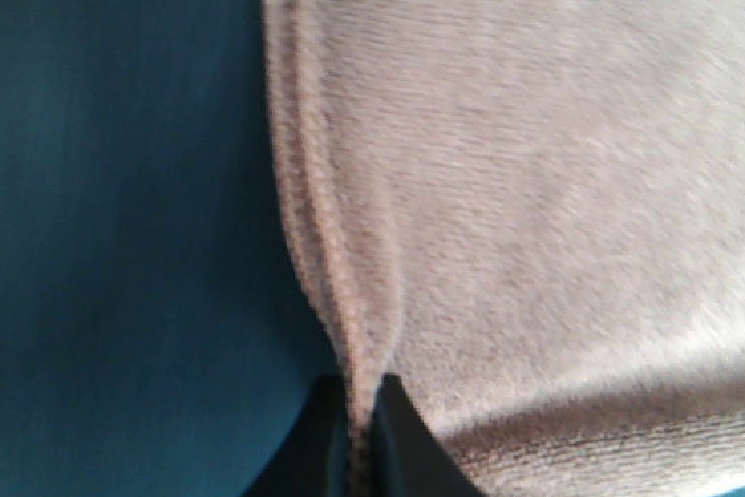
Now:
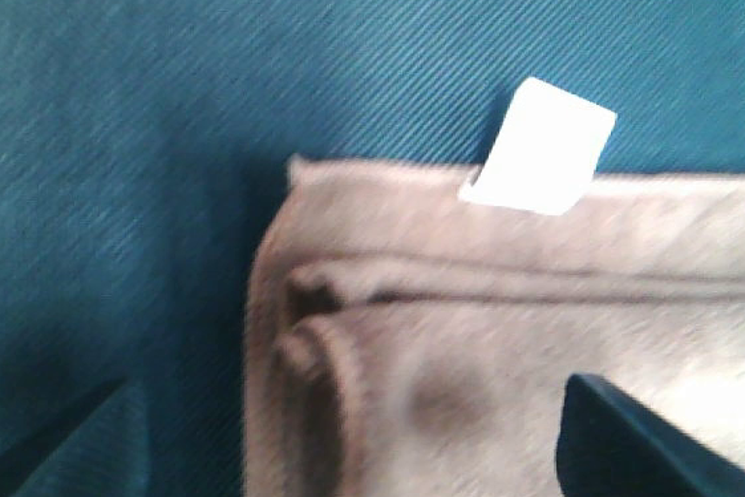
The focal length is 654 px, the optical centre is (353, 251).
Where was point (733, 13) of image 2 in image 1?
out of view
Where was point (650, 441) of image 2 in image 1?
on the gripper
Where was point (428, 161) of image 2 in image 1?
out of view
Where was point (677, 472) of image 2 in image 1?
on the gripper
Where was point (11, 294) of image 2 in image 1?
out of view
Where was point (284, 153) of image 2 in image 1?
out of view
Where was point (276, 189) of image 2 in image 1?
out of view
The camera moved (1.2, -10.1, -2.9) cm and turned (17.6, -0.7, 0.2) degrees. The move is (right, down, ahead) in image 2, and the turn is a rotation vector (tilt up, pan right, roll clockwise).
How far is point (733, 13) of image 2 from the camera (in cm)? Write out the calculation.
In image 1: out of view, so can't triangulate
Estimated depth: about 18.6 cm
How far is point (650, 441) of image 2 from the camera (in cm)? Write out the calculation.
In image 1: it moves with the camera, so can't triangulate
Estimated depth: about 9.2 cm
